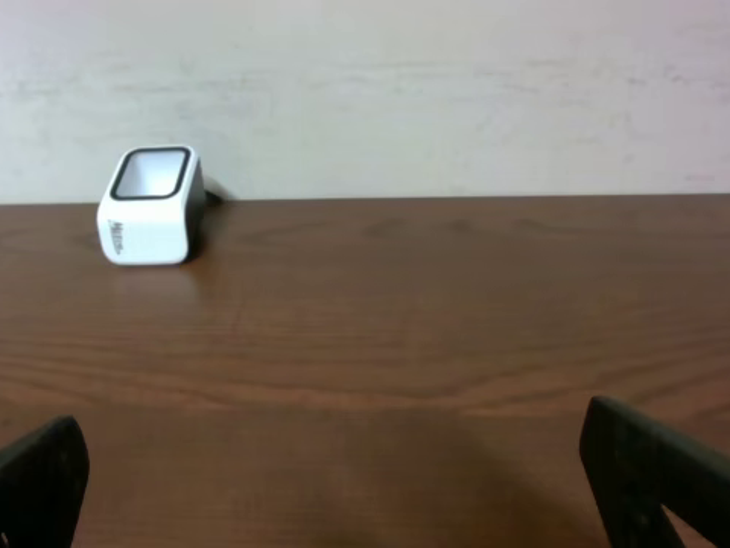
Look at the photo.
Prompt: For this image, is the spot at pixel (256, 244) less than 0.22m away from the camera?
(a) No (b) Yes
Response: a

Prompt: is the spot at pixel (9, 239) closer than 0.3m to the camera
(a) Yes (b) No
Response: b

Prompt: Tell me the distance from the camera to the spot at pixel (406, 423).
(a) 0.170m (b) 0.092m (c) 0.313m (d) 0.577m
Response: c

